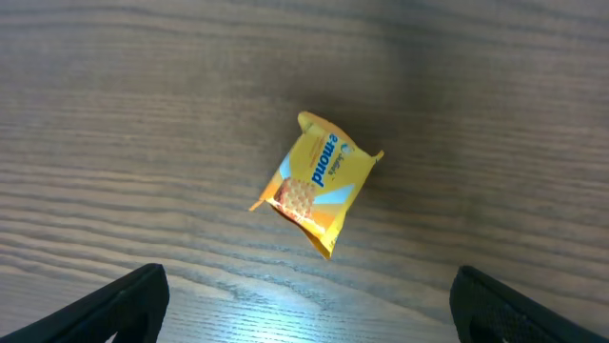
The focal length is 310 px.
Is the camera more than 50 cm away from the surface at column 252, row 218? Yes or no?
no
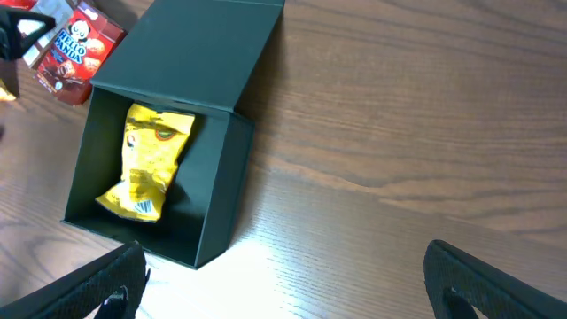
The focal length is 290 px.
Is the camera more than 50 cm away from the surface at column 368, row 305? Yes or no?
no
